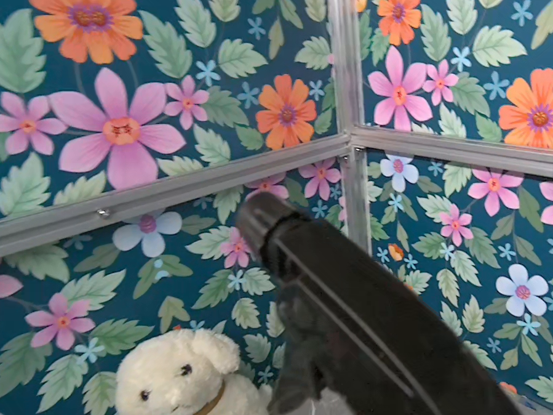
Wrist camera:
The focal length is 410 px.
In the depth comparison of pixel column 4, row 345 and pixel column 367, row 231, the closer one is pixel column 4, row 345.
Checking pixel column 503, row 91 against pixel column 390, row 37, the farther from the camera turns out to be pixel column 390, row 37.
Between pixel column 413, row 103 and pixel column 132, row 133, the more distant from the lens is pixel column 413, row 103.
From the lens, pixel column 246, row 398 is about 25 in away.
